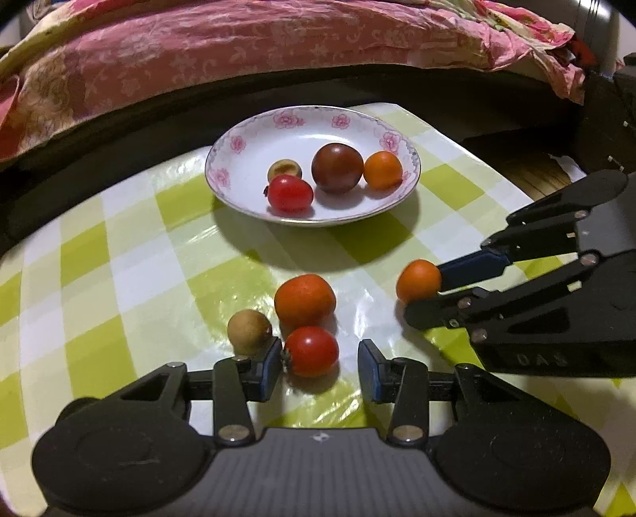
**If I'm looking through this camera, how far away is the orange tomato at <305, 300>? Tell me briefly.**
About 6.2 in.

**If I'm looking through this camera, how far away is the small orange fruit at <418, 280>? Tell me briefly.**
About 6.4 in.

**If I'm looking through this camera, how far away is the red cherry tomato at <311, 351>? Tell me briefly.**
About 5.4 in.

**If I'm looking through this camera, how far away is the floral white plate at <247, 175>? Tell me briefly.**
About 9.9 in.

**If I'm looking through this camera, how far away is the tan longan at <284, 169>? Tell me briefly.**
About 8.9 in.

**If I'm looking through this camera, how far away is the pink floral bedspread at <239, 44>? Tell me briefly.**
About 9.2 in.

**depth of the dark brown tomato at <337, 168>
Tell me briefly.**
Estimated at 8.5 in.

